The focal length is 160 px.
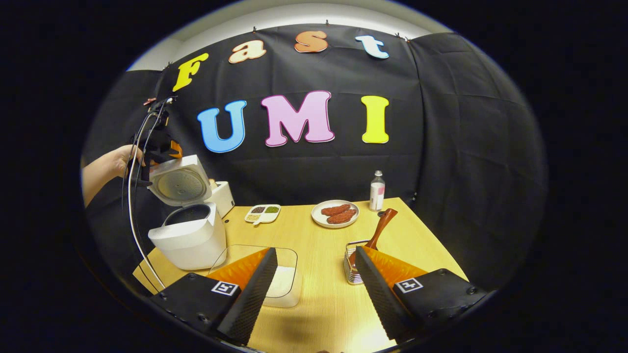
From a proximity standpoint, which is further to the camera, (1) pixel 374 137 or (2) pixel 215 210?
(1) pixel 374 137

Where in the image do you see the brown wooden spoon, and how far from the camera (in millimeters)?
[378, 230], 331 millimeters

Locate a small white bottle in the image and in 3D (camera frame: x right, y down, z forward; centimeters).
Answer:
(377,191), at (25.3, 5.1, 61.0)

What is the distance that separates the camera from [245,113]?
686mm

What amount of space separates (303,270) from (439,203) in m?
0.863

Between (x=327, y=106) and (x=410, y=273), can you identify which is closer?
(x=410, y=273)

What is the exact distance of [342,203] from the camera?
0.714 metres

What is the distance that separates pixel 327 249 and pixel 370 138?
655 mm

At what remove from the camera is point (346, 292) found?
0.275 meters

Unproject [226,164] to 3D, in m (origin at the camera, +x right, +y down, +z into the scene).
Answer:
(-0.483, -0.099, 0.761)

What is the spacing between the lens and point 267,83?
25.24 inches

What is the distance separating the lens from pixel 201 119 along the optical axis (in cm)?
65.0

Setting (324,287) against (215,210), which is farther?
(215,210)

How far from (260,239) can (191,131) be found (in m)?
0.784

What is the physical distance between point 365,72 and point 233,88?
0.738 m

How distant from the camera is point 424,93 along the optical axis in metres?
0.694

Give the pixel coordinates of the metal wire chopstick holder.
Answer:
(352, 267)

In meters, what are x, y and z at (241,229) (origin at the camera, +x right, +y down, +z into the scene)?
(-0.307, 0.231, 0.571)

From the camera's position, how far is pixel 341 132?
0.764 m

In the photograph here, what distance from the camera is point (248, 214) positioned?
671 millimetres
